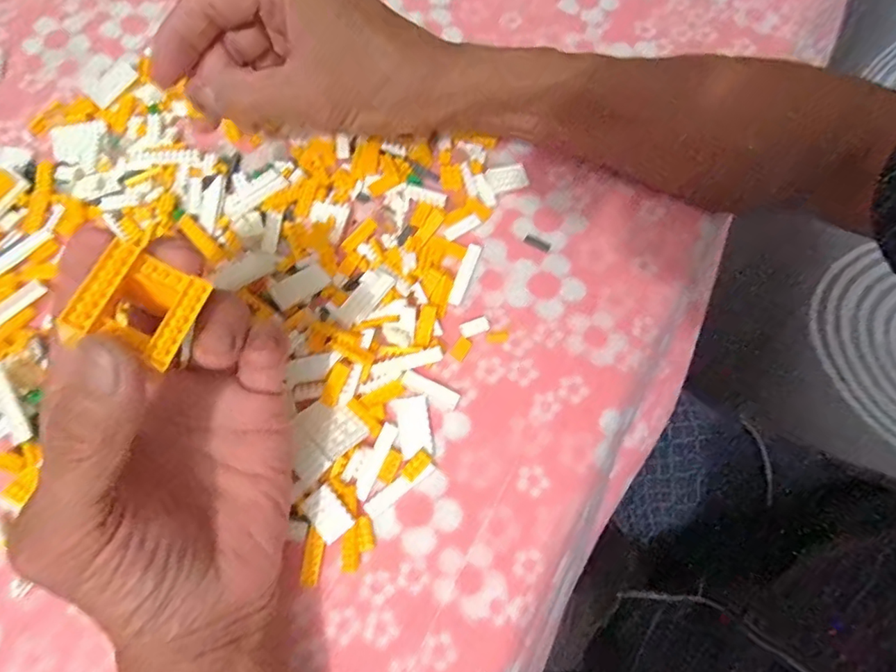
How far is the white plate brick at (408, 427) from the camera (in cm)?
28.0
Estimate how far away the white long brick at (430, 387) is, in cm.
29.0
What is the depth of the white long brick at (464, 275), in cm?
31.4
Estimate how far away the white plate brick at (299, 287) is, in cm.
30.2
